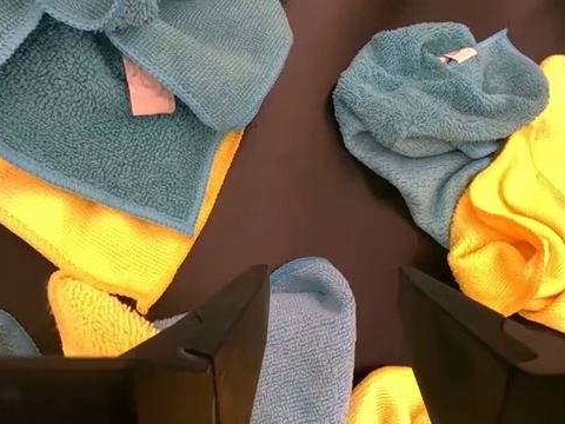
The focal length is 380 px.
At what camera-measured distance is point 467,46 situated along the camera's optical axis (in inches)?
10.73

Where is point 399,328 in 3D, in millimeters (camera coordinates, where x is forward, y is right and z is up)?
(227, 71, -70)

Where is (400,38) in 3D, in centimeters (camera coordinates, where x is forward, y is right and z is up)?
(25.6, 8.1, 11.8)

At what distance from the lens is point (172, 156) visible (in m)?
0.194

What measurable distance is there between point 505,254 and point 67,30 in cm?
24.8

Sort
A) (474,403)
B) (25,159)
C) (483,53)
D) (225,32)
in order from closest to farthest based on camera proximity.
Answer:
1. (474,403)
2. (25,159)
3. (225,32)
4. (483,53)

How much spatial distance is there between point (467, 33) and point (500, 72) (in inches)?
1.51

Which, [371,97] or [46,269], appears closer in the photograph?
[46,269]

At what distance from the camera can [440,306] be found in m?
0.078

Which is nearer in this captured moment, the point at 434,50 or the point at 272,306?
the point at 272,306

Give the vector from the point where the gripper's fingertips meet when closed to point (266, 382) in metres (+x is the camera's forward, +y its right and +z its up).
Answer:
(0.066, -0.023, -0.059)

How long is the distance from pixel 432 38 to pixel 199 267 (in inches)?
8.66

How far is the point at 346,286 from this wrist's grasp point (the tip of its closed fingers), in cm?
8.6

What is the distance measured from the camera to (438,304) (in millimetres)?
79

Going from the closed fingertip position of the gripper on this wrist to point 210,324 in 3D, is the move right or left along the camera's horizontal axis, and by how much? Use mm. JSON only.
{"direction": "left", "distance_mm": 29}

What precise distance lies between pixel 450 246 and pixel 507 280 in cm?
4.1

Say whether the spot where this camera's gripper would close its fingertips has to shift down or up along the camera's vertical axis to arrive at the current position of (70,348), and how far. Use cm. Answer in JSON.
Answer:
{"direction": "down", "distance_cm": 3.0}

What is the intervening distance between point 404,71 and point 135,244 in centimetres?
20.4

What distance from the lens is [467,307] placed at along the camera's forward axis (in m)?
0.076

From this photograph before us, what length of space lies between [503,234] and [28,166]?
9.92 inches

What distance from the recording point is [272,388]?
0.174m

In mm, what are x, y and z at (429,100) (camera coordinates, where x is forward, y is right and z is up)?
(237, 93, 71)

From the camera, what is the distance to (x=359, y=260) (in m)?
0.231

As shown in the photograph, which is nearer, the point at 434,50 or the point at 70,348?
the point at 70,348

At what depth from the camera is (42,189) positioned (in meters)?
0.175

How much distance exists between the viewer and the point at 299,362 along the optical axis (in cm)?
17.6

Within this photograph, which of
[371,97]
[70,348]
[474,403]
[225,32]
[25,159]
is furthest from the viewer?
[371,97]
